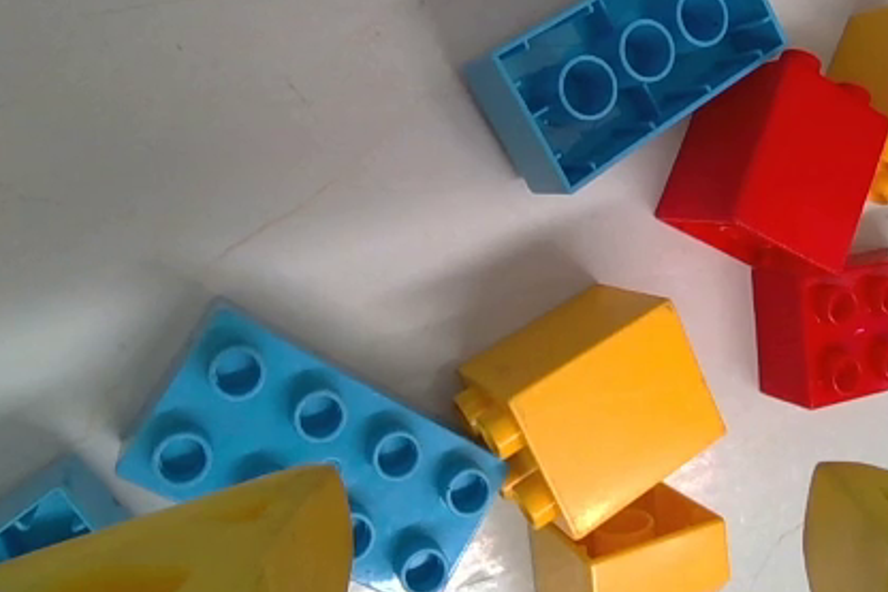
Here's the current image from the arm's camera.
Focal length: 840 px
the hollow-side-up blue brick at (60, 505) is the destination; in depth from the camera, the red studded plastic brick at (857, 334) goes closer
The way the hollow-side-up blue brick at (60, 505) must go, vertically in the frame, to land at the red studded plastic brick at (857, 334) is up.
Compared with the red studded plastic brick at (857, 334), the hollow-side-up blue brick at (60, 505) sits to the left in the photo.
